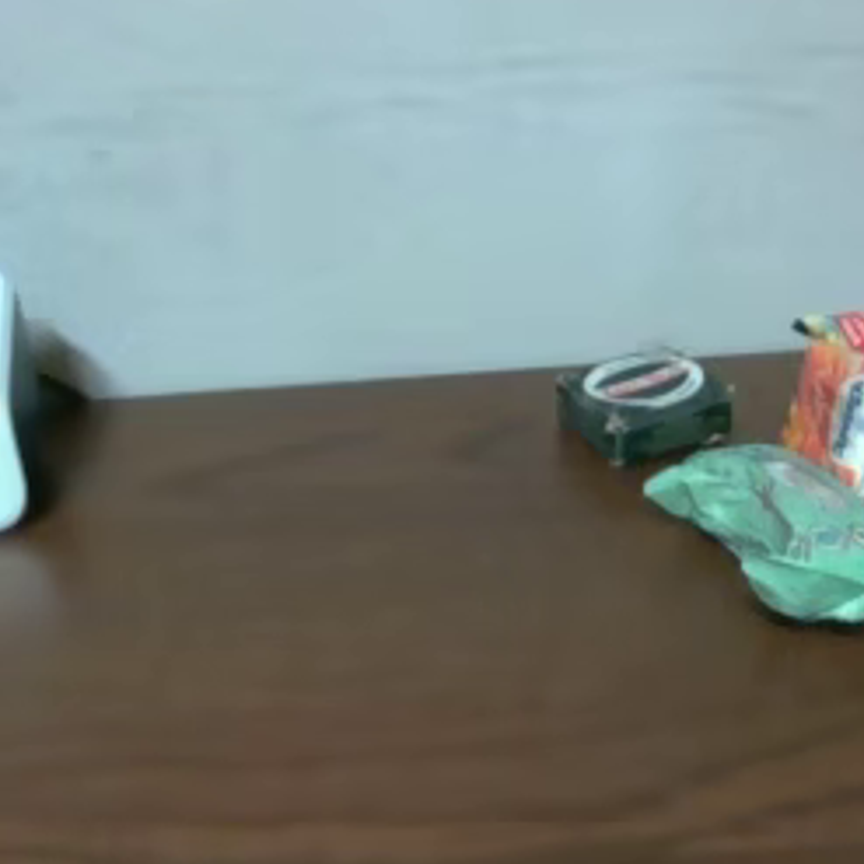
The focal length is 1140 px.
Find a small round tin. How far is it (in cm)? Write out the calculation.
Position in the image: (641, 400)
Opposite edges: (562, 421), (728, 392)
Apparent span = √((728 - 562)² + (421 - 392)²) = 169 px
Real span ≈ 7.5 cm
Distance from the camera = focal length × real span / apparent span = 1140 × 7.5 / 169 = 50.6 cm
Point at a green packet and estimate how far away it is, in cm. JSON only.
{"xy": [802, 533], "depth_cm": 39.8}
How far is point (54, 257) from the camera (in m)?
0.563
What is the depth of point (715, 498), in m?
0.435
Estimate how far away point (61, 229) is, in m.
0.555
